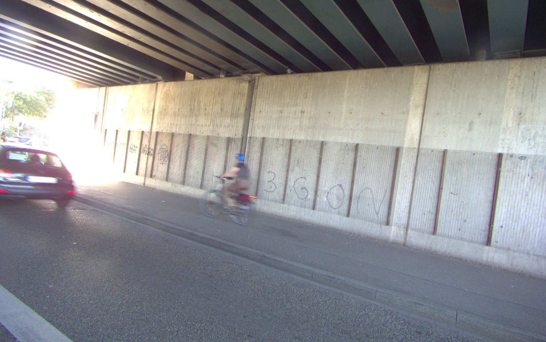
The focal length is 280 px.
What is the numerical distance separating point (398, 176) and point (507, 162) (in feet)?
7.27

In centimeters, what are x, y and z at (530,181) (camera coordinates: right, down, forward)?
(544, 5, 596)

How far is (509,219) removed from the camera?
6.12 m

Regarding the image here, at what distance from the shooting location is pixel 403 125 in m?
7.30

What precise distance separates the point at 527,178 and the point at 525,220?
862 millimetres

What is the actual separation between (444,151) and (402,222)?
6.39 feet

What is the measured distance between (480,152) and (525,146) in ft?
2.58

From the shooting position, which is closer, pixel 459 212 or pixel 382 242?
pixel 459 212

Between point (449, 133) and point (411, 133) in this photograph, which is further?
point (411, 133)

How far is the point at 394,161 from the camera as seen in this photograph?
24.1 ft

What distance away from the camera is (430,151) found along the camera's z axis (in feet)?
22.8

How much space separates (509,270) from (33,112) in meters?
75.7

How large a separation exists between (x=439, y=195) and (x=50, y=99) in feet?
287

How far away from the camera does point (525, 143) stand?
606 centimetres

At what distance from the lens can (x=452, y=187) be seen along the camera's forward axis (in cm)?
666

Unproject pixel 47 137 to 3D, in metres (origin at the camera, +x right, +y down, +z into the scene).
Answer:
(-44.84, -7.84, 55.54)

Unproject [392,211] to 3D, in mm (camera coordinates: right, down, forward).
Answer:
(3079, 821, 7309)

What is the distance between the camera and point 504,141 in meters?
6.22

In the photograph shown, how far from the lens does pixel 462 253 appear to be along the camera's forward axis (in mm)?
6493

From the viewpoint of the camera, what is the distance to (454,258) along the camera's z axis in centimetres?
654
